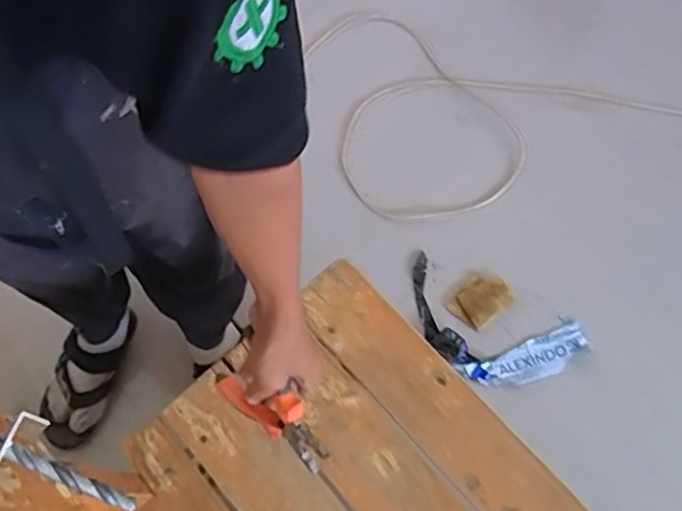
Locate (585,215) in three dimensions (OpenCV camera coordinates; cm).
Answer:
(54.2, -8.9, 139.0)

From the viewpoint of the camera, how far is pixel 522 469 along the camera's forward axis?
27.31 inches

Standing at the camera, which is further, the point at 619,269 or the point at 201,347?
the point at 619,269

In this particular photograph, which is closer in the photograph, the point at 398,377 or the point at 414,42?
the point at 398,377

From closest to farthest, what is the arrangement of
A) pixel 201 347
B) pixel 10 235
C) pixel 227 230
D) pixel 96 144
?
pixel 227 230 < pixel 96 144 < pixel 10 235 < pixel 201 347

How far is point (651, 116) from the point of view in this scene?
1322mm

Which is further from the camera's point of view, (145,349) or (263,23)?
(145,349)

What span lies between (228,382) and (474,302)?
625 millimetres

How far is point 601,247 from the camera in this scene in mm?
1369

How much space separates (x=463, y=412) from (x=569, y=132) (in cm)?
89.0

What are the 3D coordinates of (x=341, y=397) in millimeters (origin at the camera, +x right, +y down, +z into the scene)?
(0, 167, 738)

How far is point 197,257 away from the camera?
86.0 cm

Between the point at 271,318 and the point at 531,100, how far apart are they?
3.584 feet

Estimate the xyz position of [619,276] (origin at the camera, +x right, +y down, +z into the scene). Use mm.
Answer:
(597, 45, 1347)

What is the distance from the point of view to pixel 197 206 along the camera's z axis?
754 millimetres

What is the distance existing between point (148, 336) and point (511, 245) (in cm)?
83.8

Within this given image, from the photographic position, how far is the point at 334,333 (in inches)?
30.03

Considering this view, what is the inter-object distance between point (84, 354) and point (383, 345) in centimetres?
61.8

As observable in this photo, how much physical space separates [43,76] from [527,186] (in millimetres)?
1183

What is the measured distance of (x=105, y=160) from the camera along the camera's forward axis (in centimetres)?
59.3

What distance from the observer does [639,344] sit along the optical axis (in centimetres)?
131.6

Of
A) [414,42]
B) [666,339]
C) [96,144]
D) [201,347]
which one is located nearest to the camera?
[96,144]

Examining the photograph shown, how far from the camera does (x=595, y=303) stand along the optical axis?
1.346m
